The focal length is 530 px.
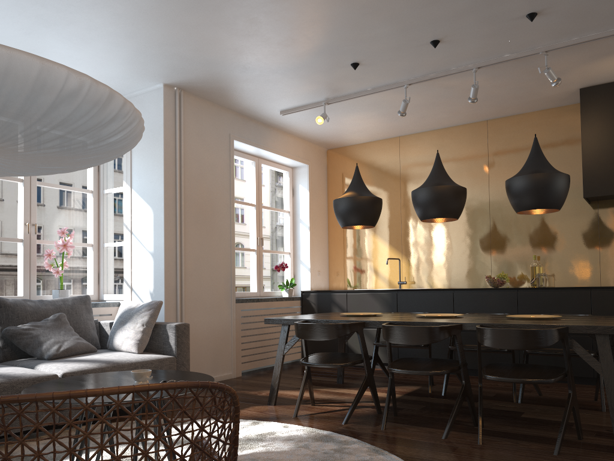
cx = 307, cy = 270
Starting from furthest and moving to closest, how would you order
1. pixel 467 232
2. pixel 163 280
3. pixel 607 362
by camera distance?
1. pixel 467 232
2. pixel 163 280
3. pixel 607 362

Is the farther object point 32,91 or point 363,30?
point 363,30

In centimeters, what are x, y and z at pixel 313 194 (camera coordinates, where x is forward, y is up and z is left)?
(689, 99, -9)

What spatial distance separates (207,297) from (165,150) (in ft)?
4.74

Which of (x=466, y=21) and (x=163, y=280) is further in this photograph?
(x=163, y=280)

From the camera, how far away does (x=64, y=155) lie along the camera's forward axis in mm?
2154

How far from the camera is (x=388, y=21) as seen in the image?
375cm

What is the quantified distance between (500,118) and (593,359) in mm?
3713

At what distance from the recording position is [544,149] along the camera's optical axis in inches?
223

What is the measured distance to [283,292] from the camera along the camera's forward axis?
21.2ft

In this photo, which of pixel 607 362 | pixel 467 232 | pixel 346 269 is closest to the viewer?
pixel 607 362

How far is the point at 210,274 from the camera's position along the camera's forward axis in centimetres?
525

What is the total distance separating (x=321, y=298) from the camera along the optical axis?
636cm

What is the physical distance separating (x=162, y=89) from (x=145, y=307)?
6.69 ft

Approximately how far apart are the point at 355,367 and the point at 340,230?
192cm

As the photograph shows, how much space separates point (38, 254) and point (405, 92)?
50.6m

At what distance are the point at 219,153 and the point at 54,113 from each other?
12.0 ft

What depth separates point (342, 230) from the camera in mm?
7027

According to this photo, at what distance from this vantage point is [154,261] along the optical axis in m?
4.84

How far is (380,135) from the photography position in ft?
21.6

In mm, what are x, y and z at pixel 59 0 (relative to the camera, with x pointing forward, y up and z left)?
(3428, 1741, 1599)

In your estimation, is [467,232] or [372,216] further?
[467,232]

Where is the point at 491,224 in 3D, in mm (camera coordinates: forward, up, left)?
(5965, 513, -2074)
